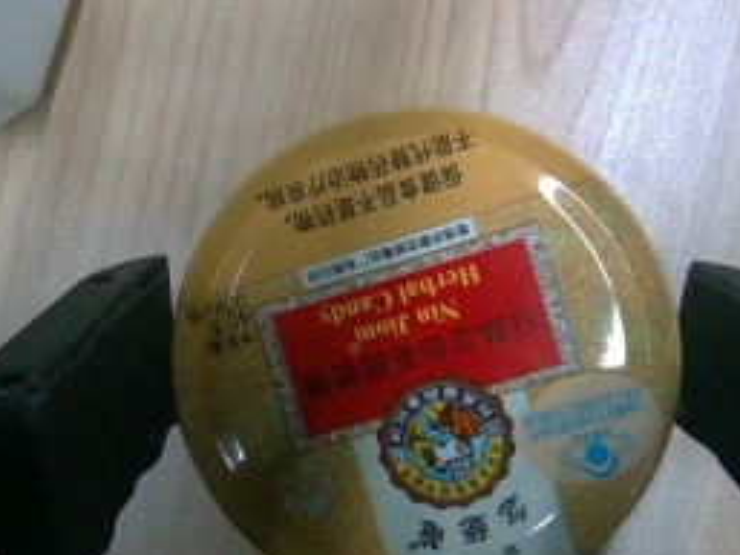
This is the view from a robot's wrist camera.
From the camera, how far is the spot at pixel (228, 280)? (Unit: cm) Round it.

8 cm.

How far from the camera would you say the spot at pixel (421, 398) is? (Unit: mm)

84 mm.

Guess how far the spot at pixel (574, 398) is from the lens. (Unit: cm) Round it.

8 cm.

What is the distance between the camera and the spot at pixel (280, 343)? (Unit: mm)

85 mm.

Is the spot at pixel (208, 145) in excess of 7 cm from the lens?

Yes.

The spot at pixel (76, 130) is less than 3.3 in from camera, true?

No.

